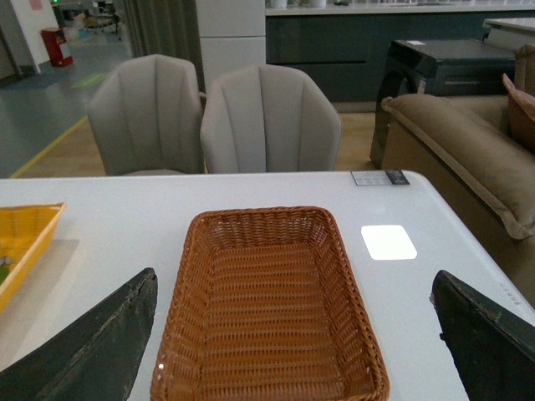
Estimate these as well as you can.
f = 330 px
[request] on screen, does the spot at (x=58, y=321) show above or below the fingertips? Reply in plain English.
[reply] In the frame, the spot at (x=58, y=321) is below the fingertips.
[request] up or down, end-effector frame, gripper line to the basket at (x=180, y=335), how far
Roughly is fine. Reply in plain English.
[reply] The up/down move of the end effector in its own frame that lines it up with the basket at (x=180, y=335) is 262 mm down.
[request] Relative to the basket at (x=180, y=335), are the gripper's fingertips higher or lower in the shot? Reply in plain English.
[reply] The gripper's fingertips are higher in the shot.
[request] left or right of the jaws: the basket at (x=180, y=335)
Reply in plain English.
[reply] In this image, the basket at (x=180, y=335) sits on the gripper's left.
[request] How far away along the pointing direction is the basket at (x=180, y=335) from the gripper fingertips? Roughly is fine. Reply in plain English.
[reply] Along the gripper's pointing direction, the basket at (x=180, y=335) lies ahead of the fingertips by 186 mm.
